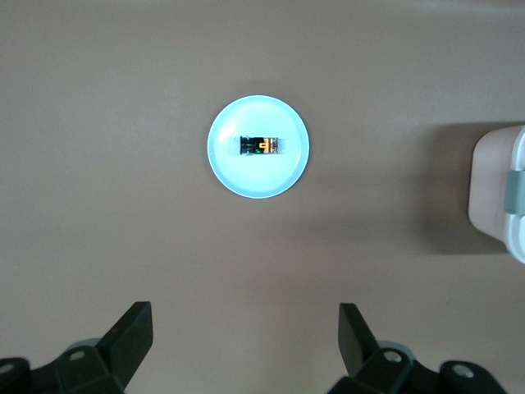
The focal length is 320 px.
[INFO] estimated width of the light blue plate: 18.6 cm
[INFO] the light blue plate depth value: 60.2 cm
